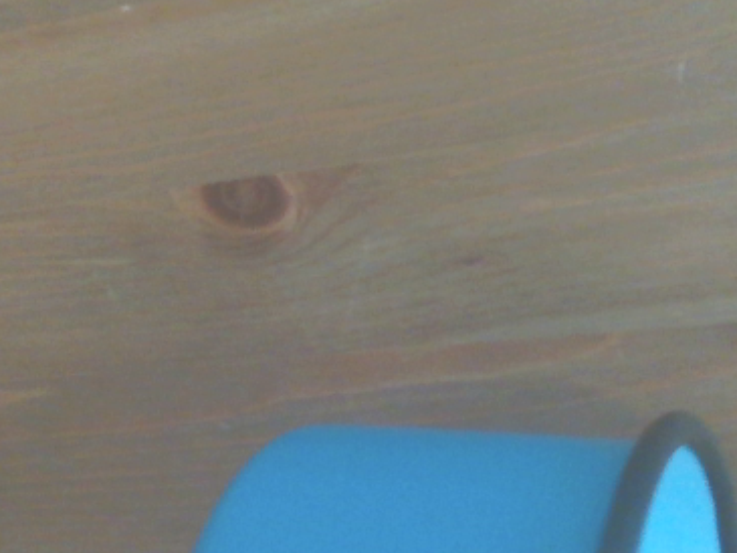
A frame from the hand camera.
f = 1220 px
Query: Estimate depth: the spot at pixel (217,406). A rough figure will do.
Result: 30 cm or so.
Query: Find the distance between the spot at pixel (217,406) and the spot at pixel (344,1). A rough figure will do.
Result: Best guess: 11 cm.
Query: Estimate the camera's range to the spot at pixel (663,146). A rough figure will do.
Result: 27 cm, roughly.
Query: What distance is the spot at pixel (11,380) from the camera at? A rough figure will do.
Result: Maybe 33 cm.
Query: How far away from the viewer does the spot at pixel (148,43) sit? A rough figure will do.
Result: Close to 33 cm.
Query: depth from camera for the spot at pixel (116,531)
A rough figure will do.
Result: Close to 31 cm.
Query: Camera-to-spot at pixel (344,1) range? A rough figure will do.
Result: Depth: 31 cm.
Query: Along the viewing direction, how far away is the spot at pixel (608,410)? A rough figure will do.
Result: Looks like 27 cm.
